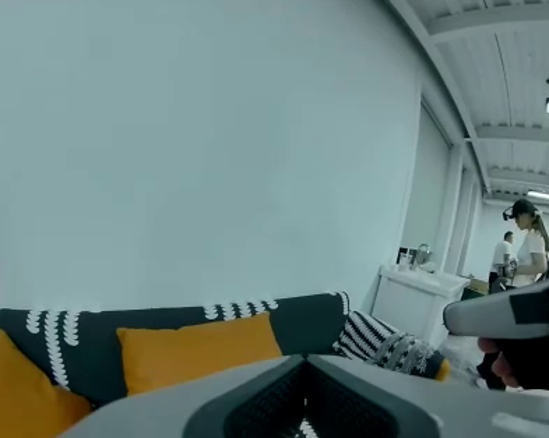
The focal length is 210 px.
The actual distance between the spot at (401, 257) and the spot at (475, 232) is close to 4.176 m.
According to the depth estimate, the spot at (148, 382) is 0.413 m from the camera.
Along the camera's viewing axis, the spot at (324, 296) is 1.027 m out.
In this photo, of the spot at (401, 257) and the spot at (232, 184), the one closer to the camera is the spot at (232, 184).
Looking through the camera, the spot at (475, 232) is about 3.520 m away.
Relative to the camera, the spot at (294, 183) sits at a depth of 0.916 m.
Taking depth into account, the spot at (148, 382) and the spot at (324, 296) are 0.862 m apart.
